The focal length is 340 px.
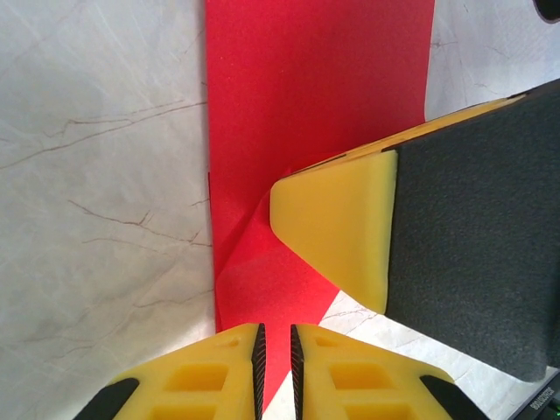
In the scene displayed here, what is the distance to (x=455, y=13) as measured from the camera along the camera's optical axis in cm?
13.8

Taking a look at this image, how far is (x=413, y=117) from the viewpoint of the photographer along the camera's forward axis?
13.5 centimetres

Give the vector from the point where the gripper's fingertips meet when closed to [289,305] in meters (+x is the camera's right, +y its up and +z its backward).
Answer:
(0.004, 0.003, -0.024)

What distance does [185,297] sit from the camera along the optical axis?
0.316 ft

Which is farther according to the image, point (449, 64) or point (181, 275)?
point (449, 64)

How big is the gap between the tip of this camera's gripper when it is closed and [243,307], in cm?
1.8

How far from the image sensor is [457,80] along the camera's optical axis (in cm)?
14.8

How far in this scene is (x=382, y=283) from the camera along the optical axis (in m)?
0.070

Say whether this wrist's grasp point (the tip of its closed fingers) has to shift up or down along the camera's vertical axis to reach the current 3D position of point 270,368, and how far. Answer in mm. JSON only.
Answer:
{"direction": "down", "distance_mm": 20}

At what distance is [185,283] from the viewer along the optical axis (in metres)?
0.096

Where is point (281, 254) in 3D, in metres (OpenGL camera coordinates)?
(0.002, -0.014, -0.111)

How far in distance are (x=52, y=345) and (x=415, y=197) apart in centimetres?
8.6

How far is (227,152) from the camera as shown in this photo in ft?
0.308

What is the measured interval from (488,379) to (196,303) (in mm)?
255

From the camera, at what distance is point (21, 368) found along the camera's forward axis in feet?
0.252

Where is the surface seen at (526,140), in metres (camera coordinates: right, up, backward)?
(0.037, 0.010, -0.050)

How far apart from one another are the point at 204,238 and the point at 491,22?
0.526 feet

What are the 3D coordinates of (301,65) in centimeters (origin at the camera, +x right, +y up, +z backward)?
(0.8, 4.3, -10.1)

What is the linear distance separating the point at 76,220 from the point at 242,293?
0.167 ft

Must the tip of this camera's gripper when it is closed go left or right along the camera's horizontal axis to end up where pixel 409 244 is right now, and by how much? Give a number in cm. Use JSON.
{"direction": "right", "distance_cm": 2.5}

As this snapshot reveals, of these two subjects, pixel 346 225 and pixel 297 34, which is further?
pixel 297 34

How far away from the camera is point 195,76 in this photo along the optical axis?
0.085m

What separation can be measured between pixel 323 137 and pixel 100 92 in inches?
2.57

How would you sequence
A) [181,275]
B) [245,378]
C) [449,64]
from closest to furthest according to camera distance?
1. [245,378]
2. [181,275]
3. [449,64]

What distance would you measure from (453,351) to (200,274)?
0.591ft

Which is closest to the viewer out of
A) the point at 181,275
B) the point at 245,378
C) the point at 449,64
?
the point at 245,378

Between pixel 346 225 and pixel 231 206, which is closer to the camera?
pixel 346 225
